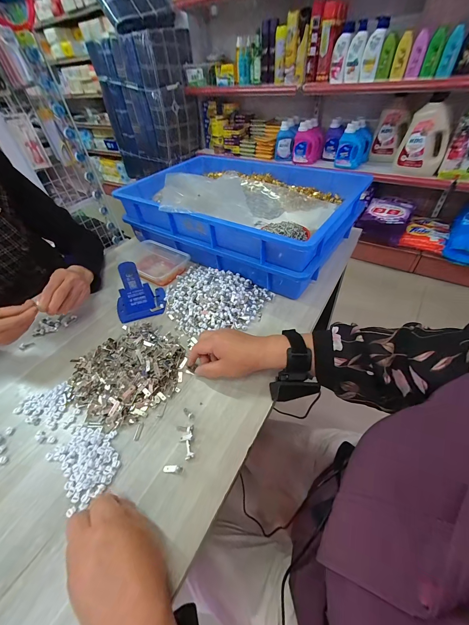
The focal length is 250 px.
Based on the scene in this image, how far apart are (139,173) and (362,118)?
178.4 centimetres

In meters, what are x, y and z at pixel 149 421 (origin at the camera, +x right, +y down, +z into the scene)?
(-0.123, 0.159, 0.368)

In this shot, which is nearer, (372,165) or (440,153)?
(440,153)

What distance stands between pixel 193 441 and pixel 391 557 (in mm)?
233

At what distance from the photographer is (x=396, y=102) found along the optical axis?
1.26 m

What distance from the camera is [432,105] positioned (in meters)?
1.06

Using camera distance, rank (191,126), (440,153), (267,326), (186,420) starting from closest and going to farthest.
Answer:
1. (186,420)
2. (267,326)
3. (440,153)
4. (191,126)

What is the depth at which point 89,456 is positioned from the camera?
33.3cm

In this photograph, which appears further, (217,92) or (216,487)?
(217,92)

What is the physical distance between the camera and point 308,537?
0.33m

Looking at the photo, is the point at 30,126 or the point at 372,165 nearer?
the point at 30,126

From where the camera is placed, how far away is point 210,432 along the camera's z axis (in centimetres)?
35.3

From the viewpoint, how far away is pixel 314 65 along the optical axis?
129.0 cm

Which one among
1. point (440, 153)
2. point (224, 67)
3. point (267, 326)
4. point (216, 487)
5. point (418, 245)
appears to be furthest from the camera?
point (224, 67)

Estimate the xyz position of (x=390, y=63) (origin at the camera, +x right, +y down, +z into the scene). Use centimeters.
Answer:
(64.6, -103.1, 104.9)

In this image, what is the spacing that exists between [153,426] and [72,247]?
527 millimetres

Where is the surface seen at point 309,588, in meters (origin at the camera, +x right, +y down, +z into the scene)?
(0.086, 0.318, 0.291)

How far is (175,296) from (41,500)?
0.37 m

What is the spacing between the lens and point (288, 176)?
2.294 ft

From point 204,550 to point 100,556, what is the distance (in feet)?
0.95

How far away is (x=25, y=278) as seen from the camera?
2.049 feet

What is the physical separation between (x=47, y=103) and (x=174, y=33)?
116.1 centimetres

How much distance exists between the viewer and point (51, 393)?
40.3cm
